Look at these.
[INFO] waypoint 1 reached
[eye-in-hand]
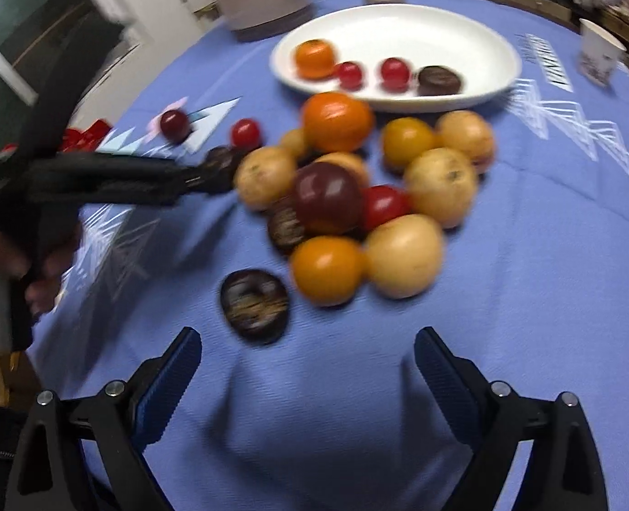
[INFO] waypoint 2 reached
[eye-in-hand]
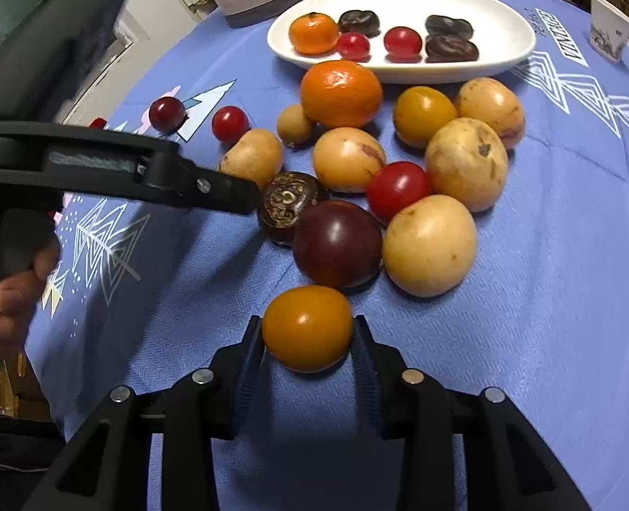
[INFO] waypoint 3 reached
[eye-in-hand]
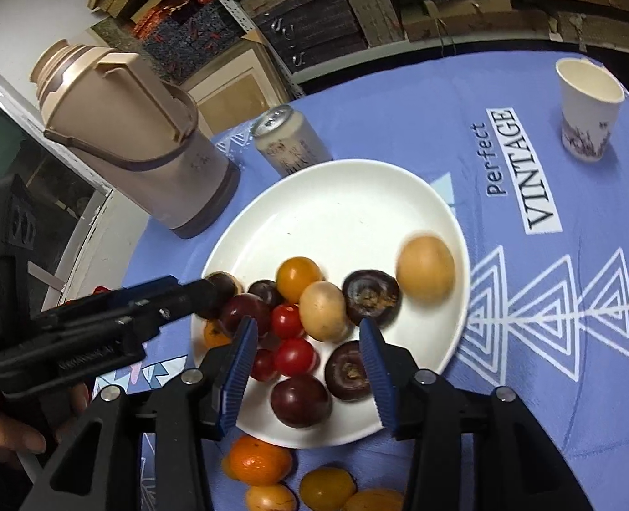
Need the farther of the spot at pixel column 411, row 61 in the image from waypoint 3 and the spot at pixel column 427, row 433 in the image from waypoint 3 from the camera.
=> the spot at pixel column 411, row 61 in the image from waypoint 3
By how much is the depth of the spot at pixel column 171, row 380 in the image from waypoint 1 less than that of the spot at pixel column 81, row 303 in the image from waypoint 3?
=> 2.3 inches
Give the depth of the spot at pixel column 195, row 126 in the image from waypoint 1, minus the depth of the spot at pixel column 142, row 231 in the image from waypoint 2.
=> 2.9 inches
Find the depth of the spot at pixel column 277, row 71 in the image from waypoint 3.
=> 41.7 inches
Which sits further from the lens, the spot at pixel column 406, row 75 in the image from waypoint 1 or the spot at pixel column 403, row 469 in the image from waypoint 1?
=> the spot at pixel column 406, row 75 in the image from waypoint 1
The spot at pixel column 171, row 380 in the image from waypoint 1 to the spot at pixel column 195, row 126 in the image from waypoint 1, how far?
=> 11.4 inches
